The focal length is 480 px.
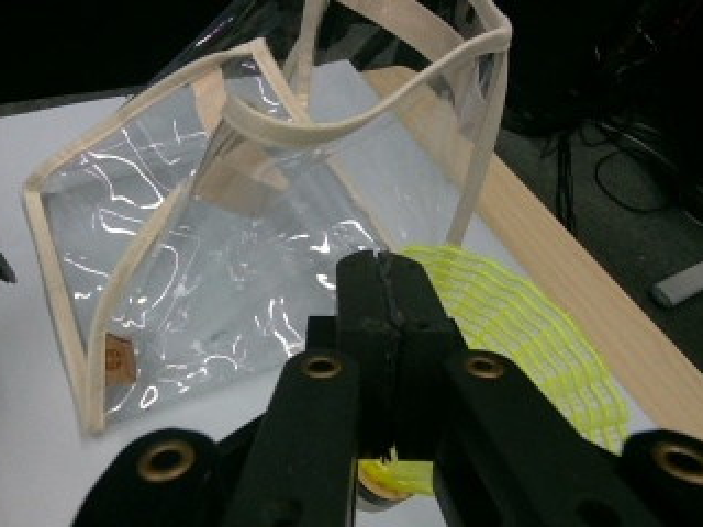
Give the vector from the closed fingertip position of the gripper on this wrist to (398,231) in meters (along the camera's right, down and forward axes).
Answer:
(0.035, -0.033, 0.294)

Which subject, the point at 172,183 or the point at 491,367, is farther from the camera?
the point at 172,183

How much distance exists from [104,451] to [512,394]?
27.7cm

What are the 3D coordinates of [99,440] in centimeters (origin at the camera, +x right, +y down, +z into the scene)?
(-14.8, 10.4, 27.4)

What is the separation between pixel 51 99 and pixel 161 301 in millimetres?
1167

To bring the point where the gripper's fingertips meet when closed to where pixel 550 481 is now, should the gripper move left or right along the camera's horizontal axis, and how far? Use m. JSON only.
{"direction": "right", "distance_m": 0.017}

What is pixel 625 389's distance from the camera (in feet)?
1.243

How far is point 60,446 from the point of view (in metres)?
0.268

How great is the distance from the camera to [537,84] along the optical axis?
5.085 feet

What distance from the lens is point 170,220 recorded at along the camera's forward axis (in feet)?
0.862

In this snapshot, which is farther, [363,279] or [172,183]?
[172,183]

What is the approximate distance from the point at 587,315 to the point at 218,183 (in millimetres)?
330

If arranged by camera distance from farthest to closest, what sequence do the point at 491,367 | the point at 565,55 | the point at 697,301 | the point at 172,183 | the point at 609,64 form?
the point at 609,64 > the point at 565,55 > the point at 697,301 > the point at 172,183 > the point at 491,367

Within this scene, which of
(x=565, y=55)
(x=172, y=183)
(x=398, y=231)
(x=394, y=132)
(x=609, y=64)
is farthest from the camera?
(x=609, y=64)

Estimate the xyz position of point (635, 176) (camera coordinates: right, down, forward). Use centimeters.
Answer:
(92.1, -28.1, 157.0)

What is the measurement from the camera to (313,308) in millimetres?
349

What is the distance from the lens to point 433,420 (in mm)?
82

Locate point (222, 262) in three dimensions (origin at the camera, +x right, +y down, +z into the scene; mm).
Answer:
(-97, -1, 356)

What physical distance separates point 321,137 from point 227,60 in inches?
7.81

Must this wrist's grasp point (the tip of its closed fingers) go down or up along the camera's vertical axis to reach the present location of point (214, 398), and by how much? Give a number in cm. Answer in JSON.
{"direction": "down", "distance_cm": 7.9}

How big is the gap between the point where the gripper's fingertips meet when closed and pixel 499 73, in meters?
0.170

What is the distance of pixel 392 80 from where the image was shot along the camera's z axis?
56.8 centimetres

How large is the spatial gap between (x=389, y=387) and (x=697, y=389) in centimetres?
42.5

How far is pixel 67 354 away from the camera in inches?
11.43

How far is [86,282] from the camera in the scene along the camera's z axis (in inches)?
12.76

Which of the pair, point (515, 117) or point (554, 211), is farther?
point (515, 117)

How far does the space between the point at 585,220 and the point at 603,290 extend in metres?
1.085
